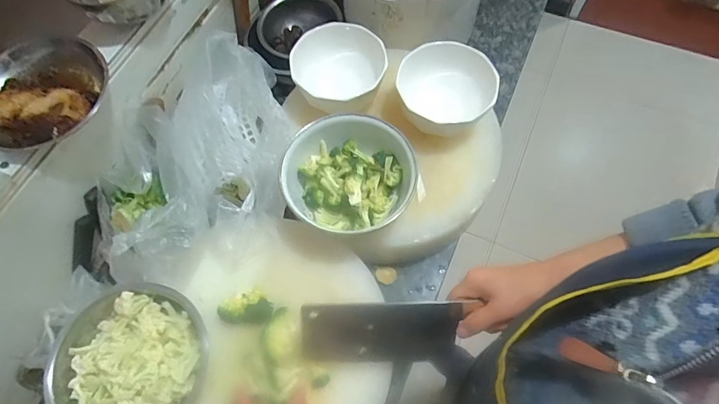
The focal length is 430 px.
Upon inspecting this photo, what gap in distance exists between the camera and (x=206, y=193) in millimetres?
638

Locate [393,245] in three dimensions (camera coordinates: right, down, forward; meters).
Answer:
(0.050, 0.065, 0.644)

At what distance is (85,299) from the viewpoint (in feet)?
2.143

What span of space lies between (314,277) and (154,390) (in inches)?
9.49

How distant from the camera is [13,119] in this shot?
22.39 inches

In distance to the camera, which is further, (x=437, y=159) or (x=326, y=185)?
(x=437, y=159)

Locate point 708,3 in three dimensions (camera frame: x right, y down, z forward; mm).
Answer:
(1588, -901, 1993)

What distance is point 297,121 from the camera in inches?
29.51

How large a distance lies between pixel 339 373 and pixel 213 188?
32.7 cm

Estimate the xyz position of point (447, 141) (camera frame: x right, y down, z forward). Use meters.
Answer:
(0.148, -0.102, 0.731)

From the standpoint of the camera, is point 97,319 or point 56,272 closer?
point 97,319

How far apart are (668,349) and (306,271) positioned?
463 millimetres

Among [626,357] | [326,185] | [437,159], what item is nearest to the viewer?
[626,357]

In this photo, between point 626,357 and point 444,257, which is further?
point 444,257

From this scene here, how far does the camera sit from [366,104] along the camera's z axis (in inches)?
26.50

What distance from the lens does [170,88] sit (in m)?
0.743

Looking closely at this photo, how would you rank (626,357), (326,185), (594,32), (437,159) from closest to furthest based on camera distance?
(626,357)
(326,185)
(437,159)
(594,32)

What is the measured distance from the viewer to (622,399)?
232mm

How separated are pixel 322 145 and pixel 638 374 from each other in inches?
20.06

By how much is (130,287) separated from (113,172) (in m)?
0.236

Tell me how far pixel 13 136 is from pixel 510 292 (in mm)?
653

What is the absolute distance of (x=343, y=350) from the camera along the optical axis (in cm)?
52.3

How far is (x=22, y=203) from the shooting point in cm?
56.5
